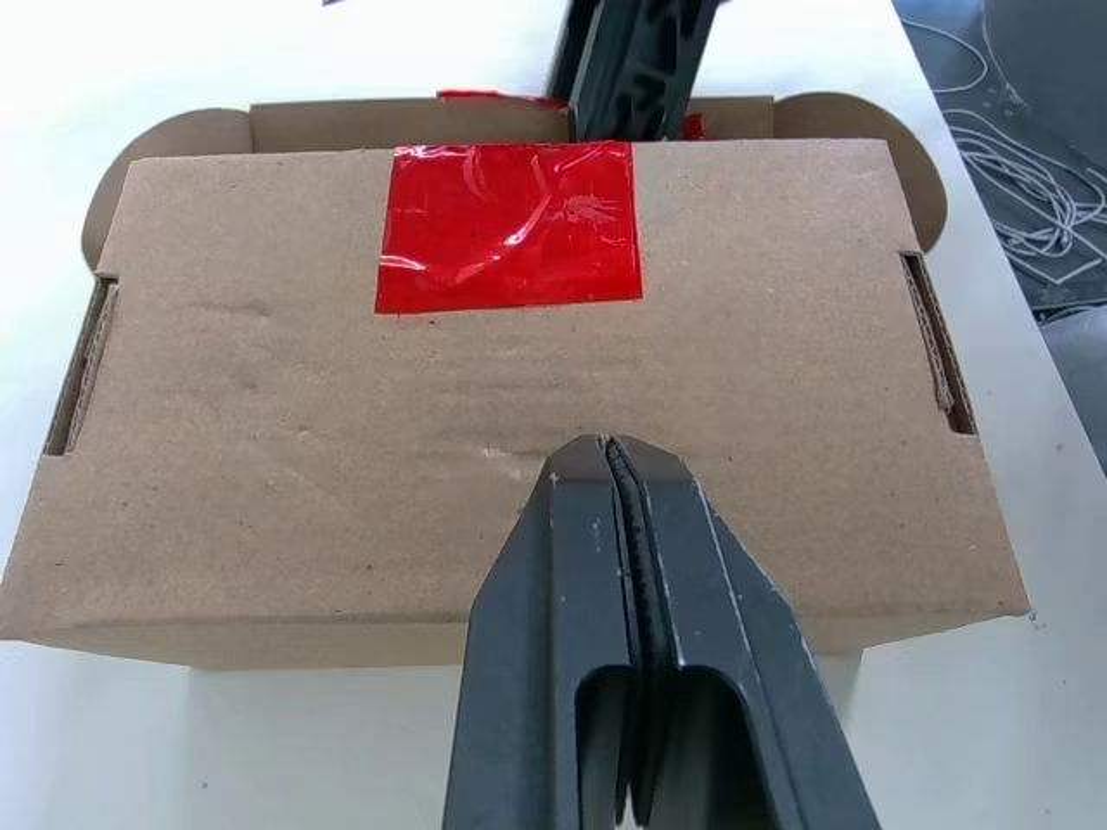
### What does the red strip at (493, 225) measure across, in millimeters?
~42 millimeters

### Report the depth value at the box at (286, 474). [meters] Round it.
~0.10 meters

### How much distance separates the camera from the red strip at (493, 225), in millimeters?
~115 millimeters

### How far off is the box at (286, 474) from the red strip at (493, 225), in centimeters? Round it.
~5 centimeters

